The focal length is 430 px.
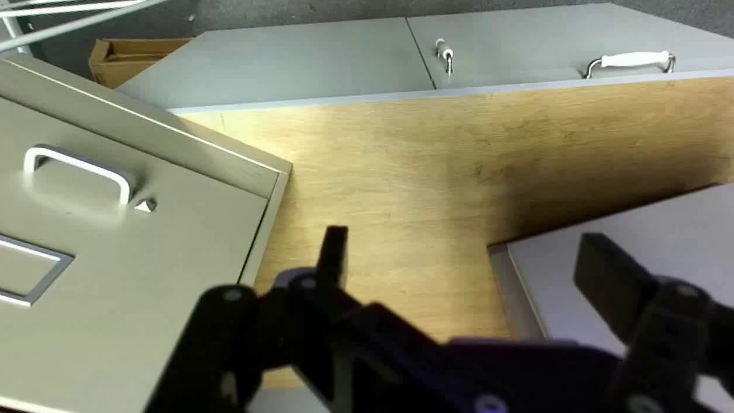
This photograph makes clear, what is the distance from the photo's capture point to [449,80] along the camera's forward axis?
70.1 centimetres

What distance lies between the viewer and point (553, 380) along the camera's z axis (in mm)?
84

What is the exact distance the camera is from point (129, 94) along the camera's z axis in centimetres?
68.0

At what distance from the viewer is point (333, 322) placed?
9.4 cm

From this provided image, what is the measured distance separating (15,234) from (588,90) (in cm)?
66.8

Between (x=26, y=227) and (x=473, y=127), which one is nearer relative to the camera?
(x=26, y=227)

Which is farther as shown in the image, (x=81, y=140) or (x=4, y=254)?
(x=81, y=140)

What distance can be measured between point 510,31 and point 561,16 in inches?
6.75

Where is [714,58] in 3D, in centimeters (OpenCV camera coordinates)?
(56.3, -23.9, 69.0)

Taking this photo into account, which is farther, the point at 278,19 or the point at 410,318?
the point at 278,19

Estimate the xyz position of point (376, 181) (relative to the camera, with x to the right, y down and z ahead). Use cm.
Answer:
(1.4, -3.9, 67.1)

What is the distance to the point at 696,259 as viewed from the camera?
0.806 ft

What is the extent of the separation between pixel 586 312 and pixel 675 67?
24.28 inches

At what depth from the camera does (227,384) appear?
0.269 feet

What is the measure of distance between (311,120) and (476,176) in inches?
10.44

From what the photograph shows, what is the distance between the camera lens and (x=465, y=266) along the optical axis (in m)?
0.759

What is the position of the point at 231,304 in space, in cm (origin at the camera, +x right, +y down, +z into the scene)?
(-3.2, 2.4, 10.3)

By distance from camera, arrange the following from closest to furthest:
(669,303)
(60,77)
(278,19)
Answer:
(669,303) < (60,77) < (278,19)

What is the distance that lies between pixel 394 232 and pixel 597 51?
1.591 feet

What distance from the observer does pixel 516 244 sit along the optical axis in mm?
294

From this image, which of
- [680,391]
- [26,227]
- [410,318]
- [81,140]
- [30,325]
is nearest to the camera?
[680,391]

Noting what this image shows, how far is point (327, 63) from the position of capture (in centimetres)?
78.8

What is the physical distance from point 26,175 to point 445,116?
489 millimetres
